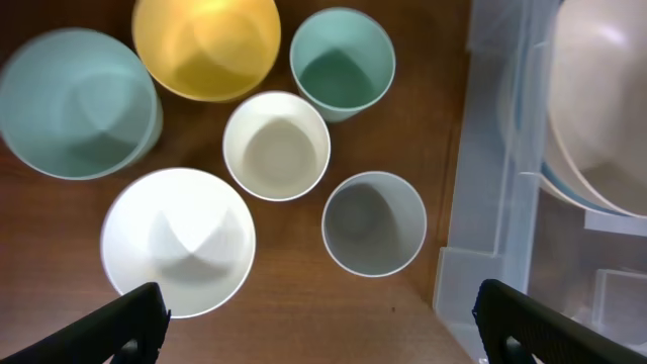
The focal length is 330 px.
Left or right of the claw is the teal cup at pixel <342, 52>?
right
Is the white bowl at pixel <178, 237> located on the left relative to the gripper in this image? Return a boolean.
true
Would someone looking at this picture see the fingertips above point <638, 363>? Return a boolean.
true
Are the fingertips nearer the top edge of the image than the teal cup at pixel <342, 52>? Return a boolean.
false
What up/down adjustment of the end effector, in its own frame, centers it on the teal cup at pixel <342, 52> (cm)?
4.8 centimeters up
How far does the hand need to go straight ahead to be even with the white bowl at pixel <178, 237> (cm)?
~17.8 centimeters
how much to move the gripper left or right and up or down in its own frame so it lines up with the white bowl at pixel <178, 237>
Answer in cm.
13.5 centimeters to the left and 10.6 centimeters down
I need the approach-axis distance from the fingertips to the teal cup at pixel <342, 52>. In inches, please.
~9.7 inches
